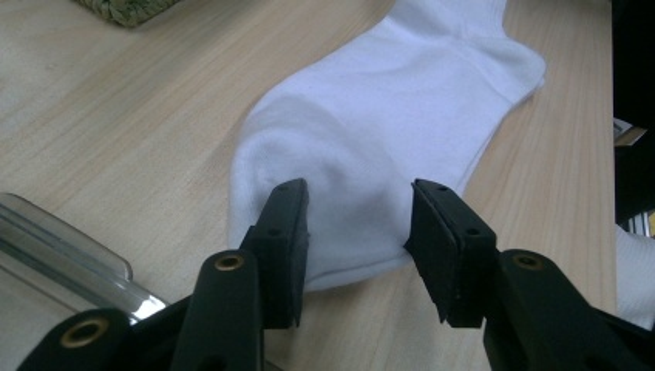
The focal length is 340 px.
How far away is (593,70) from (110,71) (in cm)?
28.5

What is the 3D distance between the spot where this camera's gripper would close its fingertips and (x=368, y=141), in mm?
27

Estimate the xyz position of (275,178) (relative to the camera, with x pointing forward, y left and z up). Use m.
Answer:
(0.101, 0.016, 0.002)

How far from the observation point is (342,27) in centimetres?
17.4

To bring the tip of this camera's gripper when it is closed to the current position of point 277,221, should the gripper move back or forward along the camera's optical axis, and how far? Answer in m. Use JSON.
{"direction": "back", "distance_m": 0.039}

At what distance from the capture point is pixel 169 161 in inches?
4.48

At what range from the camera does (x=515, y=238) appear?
5.49 inches

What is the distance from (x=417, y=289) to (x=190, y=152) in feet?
0.30

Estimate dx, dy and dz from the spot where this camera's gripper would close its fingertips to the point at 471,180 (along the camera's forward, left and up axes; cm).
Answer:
(3.1, -5.3, 1.0)

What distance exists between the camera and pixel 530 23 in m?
0.23

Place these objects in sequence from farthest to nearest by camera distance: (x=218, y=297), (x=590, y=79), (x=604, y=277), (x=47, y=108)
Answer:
(x=590, y=79) > (x=604, y=277) > (x=47, y=108) > (x=218, y=297)

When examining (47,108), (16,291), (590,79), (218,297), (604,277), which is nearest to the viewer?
(218,297)

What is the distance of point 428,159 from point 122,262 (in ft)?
0.36

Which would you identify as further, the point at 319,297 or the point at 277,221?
the point at 319,297

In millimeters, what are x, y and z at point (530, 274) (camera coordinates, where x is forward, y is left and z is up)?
(61, -37, -16)

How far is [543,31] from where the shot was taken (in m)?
0.23

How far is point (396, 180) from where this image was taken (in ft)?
0.37

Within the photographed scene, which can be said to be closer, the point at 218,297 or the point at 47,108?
the point at 218,297

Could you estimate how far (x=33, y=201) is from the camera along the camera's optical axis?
0.10m

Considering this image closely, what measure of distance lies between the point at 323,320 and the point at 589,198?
148 mm

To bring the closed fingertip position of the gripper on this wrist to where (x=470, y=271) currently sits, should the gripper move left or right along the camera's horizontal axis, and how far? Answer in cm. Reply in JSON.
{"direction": "right", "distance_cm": 2.0}

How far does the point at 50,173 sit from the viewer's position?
4.00 inches

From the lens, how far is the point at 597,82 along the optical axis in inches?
8.70

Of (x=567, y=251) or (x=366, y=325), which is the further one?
(x=567, y=251)

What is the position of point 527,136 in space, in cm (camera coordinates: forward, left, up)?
(17.4, -10.4, 2.5)

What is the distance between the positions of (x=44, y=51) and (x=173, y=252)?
9.1 centimetres

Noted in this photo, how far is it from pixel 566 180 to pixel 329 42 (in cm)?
13.6
